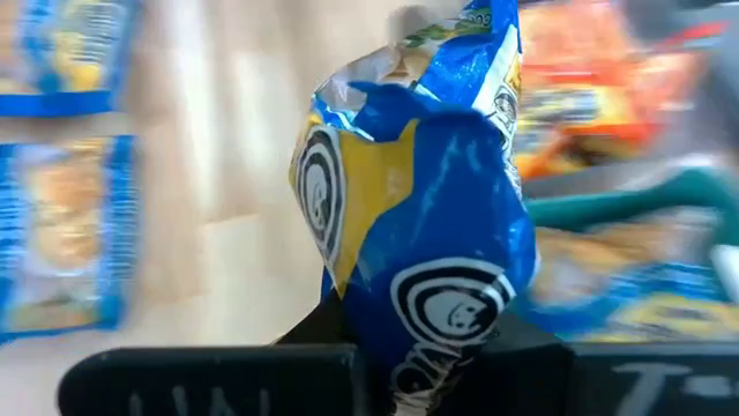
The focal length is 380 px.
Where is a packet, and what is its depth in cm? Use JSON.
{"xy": [71, 200], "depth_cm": 22.8}
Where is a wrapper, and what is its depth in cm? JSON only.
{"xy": [404, 177], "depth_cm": 5.9}
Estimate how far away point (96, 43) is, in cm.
27.5
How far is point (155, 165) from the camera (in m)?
0.275
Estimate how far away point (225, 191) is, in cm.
27.2
